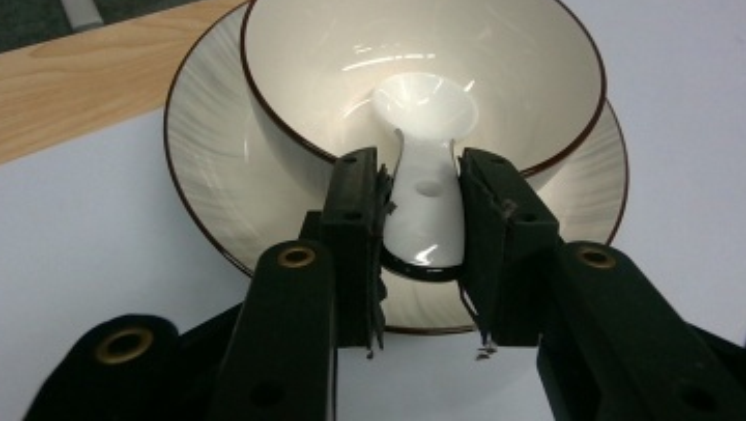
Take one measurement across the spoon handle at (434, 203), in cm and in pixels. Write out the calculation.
Real size: about 1.5 cm
Edges: (392, 203), (461, 203)
Apparent size = 461 - 392 = 69 px
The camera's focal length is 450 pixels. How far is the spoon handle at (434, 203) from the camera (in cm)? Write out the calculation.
Depth = focal length * real size / apparent size = 450 * 1.5 / 69 = 9.8 cm
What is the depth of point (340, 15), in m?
0.172
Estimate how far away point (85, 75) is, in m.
0.238
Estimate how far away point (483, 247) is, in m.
0.086
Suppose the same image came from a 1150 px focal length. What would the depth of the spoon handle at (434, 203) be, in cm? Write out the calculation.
Depth = focal length * real size / apparent size = 1150 * 1.5 / 69 = 25.0 cm
